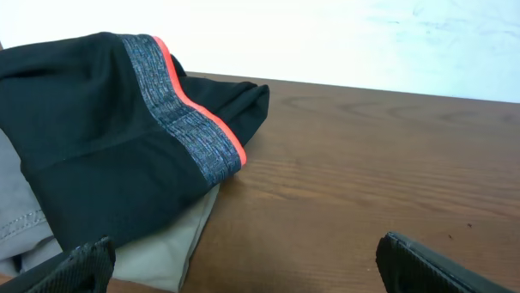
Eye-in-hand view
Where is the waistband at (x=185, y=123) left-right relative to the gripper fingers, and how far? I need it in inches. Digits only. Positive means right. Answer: -2.0
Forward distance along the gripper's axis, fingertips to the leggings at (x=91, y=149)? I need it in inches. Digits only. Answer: 4.1
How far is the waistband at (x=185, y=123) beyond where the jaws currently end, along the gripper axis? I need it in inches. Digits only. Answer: 5.9
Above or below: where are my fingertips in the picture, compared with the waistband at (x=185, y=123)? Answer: below
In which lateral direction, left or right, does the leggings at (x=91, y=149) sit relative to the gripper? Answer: left
